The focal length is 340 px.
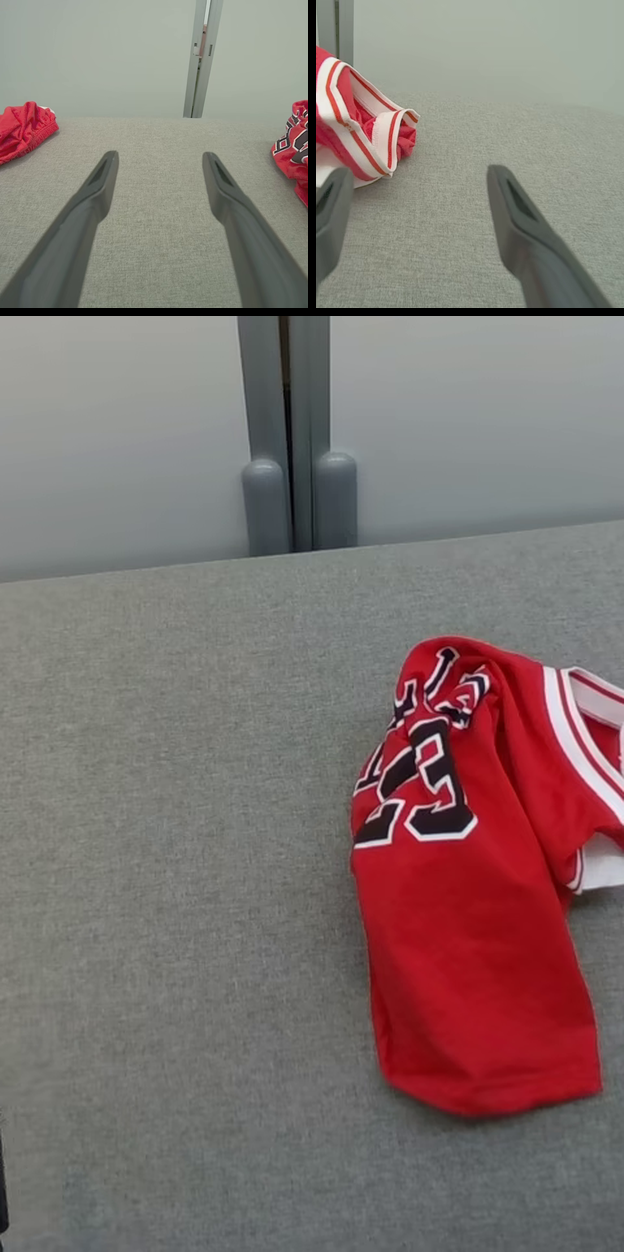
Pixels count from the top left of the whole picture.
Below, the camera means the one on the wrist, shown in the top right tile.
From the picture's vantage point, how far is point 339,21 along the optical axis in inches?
26.64

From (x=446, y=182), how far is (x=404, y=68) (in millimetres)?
520

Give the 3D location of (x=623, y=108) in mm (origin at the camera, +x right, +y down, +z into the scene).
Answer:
(358, -108, 871)

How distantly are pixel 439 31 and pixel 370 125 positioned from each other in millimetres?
506

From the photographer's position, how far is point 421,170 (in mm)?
300

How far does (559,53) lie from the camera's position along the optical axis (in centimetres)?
77.6

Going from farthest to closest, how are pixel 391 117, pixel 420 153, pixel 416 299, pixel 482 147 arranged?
pixel 482 147 → pixel 420 153 → pixel 391 117 → pixel 416 299

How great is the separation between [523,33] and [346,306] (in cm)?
67.7

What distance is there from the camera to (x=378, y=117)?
0.894 ft

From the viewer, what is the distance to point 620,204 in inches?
12.93

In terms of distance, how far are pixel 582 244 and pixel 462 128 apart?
0.569 feet

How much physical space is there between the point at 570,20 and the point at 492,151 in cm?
50.7

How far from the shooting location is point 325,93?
207 millimetres

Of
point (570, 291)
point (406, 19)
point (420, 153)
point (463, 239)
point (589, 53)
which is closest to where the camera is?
point (570, 291)

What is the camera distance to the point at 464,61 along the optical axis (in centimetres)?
75.8

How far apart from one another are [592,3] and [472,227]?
636mm

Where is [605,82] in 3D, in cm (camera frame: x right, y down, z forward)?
(30.2, -16.3, 82.8)

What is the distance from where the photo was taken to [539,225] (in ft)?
0.283

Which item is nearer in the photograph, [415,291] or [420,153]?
[415,291]

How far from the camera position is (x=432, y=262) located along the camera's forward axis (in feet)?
0.743

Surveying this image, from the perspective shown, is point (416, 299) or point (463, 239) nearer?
point (416, 299)

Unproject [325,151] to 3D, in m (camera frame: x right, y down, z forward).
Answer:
(-0.097, -0.002, 0.213)

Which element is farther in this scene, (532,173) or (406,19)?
(406,19)
